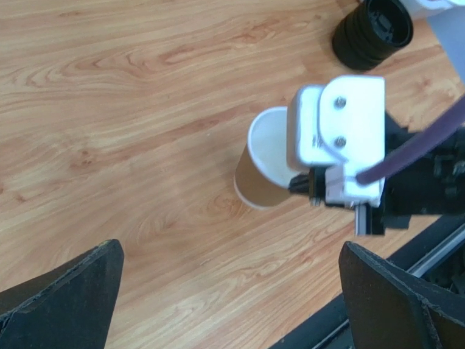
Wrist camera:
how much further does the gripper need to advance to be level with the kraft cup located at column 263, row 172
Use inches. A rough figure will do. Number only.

7

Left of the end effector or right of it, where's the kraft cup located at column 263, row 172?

right

